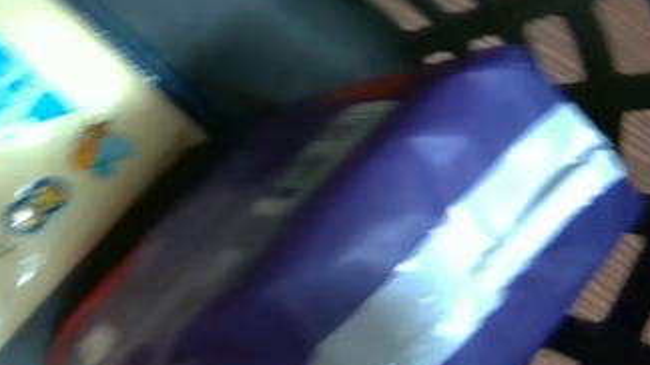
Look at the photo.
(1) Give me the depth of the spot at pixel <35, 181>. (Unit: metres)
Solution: 0.180 m.
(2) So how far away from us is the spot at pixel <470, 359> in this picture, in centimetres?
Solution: 12.5 cm.
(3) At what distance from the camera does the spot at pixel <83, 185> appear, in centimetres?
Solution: 18.9 cm.
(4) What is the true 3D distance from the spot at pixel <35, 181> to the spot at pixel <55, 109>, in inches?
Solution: 0.9 in.
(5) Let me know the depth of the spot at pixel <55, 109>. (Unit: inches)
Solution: 7.1 in.
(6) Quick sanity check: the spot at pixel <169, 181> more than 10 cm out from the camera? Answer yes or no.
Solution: Yes.
